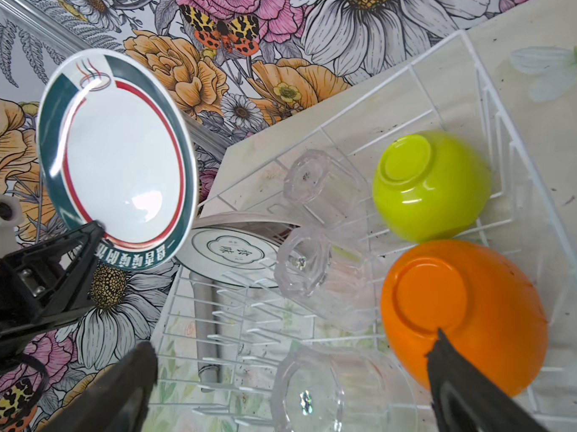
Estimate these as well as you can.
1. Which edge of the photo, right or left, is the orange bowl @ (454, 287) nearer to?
Right
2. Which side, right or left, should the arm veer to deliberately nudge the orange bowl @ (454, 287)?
Right
